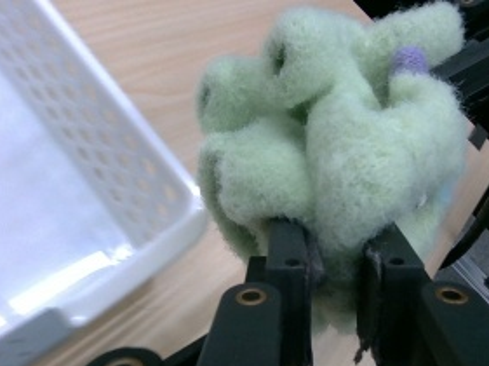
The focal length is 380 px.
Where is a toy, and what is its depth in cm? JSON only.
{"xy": [331, 119], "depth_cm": 8.5}
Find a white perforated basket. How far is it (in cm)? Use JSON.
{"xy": [65, 206], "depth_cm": 21.0}
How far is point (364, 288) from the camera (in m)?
0.084
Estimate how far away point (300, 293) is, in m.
0.074
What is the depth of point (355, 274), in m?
0.088
